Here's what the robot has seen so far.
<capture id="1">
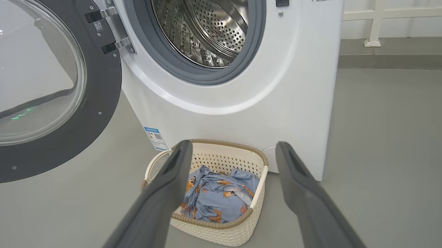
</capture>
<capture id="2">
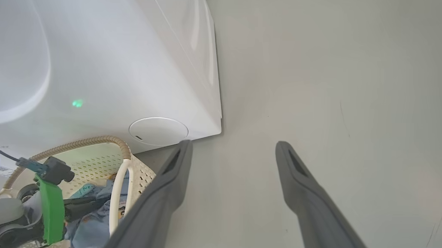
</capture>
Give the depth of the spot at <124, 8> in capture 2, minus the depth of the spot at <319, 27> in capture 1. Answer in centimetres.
-12.0
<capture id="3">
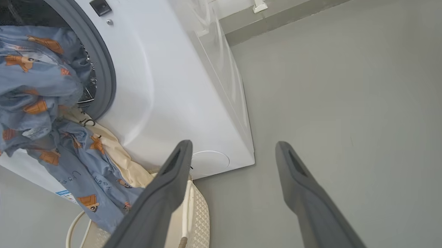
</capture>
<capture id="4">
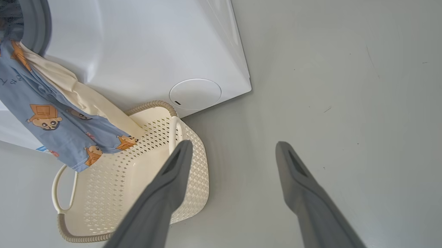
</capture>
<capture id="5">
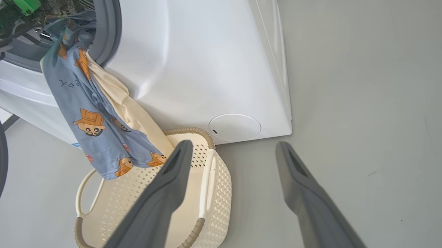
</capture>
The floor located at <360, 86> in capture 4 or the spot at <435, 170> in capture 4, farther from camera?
floor located at <360, 86> in capture 4
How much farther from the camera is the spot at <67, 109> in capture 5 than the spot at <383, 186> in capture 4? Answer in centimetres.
5.4
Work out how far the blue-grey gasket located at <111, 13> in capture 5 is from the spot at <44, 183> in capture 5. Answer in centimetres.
78.3
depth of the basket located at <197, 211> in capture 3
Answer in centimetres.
41.8
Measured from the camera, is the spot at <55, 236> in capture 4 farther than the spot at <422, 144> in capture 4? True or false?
True
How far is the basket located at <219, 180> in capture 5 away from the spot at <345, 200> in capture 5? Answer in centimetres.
20.7
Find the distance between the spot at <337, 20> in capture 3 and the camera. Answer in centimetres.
82.6
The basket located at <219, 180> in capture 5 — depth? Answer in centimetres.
34.8
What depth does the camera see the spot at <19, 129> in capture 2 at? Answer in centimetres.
35.3
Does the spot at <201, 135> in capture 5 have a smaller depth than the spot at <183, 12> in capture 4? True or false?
False
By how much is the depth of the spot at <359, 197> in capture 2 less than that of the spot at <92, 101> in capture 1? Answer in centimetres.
17.8
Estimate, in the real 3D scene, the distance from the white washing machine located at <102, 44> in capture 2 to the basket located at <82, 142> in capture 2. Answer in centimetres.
22.8
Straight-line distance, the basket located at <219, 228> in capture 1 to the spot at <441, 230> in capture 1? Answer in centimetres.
45.1
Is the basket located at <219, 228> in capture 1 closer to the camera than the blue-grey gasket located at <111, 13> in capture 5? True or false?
False
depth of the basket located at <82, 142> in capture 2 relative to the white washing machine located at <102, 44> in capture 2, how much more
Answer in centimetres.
15.4
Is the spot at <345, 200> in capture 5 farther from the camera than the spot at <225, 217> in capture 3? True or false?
False
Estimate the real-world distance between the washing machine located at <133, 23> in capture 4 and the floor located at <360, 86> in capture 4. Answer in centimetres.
37.5
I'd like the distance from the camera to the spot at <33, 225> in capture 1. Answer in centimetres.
63.7
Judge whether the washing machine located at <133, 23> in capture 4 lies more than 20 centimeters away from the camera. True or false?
True
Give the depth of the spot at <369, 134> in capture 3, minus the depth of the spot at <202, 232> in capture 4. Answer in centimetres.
7.1
